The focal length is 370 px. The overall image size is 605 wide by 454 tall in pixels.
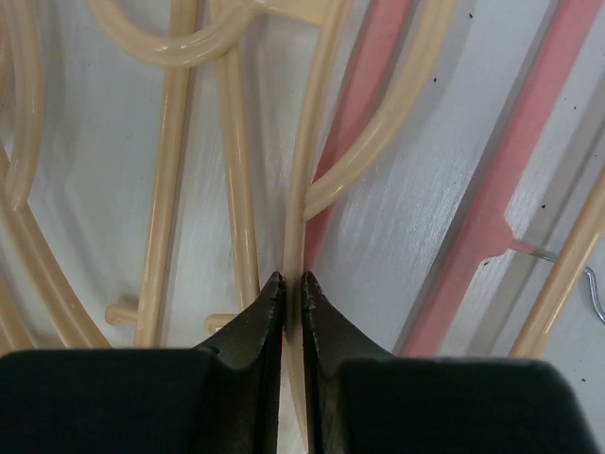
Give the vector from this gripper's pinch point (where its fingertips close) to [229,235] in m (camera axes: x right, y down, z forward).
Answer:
(-0.028, -0.018, 0.014)

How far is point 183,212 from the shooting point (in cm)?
16.3

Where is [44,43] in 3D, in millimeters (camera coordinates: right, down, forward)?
(-111, -80, 157)

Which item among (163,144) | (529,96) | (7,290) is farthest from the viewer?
(7,290)

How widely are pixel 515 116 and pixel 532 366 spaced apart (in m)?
0.13

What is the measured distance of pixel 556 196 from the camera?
5.59 inches

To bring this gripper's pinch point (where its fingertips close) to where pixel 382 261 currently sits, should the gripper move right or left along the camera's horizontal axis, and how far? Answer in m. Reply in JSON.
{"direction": "right", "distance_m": 0.037}

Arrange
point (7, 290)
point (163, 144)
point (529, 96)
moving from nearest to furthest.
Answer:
point (529, 96) < point (163, 144) < point (7, 290)

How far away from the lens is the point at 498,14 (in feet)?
0.43

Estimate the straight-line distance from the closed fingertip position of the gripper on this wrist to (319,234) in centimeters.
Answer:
2.2

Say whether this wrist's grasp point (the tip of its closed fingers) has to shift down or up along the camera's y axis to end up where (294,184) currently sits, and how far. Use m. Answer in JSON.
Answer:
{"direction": "up", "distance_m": 0.038}

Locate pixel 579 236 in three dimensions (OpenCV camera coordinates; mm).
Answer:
(108, 3, 142)

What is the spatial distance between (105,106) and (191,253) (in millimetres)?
74

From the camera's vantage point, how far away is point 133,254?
6.73 inches

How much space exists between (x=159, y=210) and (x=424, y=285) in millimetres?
118

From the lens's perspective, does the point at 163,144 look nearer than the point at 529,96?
No

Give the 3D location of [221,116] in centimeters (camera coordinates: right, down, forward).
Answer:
(-3.2, -4.4, 14.4)

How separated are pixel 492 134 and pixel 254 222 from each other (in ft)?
0.33

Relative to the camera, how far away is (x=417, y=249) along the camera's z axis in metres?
0.15

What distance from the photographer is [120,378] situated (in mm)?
33

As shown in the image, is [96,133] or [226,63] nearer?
[226,63]

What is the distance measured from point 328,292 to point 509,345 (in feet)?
0.26

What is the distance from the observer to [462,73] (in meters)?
0.14

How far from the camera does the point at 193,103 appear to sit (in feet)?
0.50

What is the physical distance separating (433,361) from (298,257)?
0.11 m

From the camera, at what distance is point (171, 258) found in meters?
0.17
